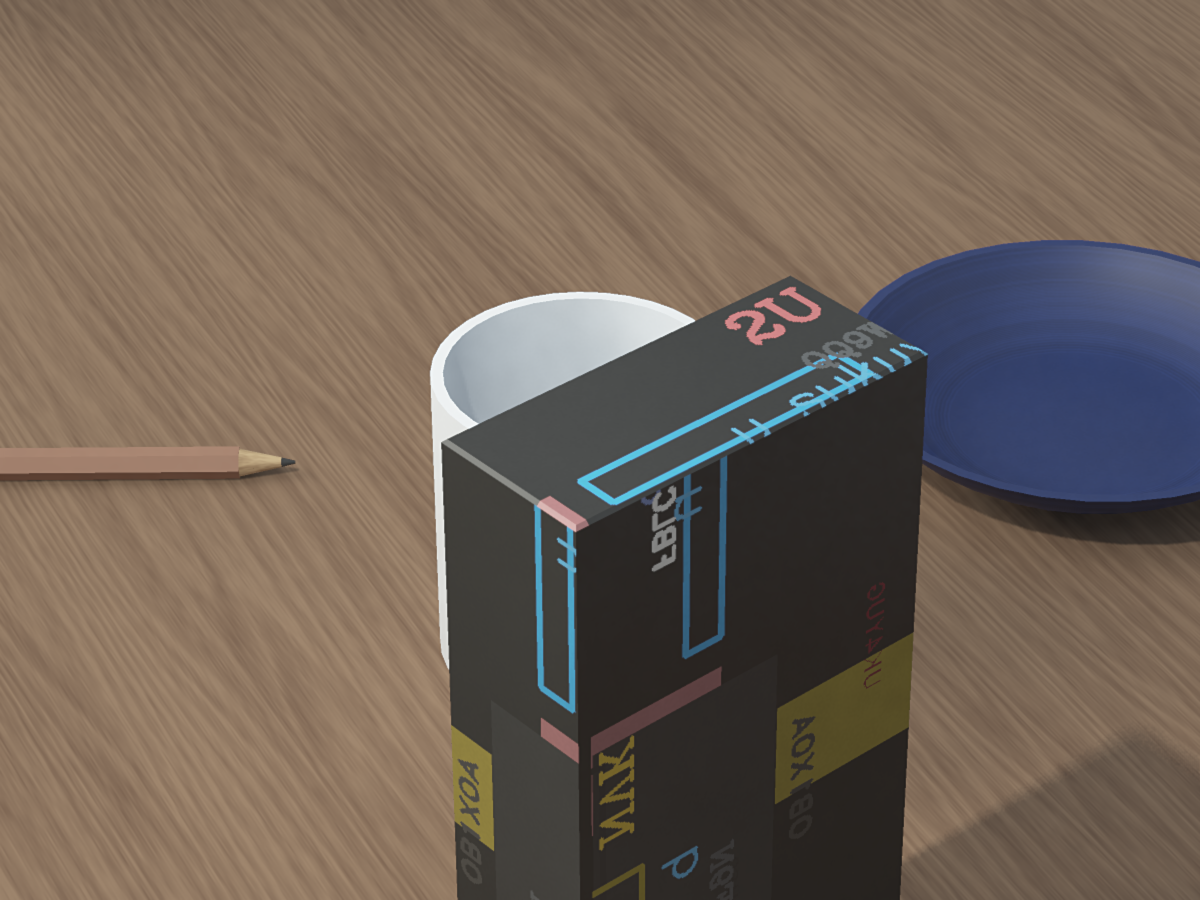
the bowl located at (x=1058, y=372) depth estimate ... 104.5cm
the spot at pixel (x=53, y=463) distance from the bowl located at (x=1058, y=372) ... 27.9cm
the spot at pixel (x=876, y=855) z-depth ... 79.9cm
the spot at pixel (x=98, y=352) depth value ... 106.4cm
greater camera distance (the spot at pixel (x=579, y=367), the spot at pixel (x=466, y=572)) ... the spot at pixel (x=579, y=367)
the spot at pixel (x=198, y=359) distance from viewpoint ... 106.1cm
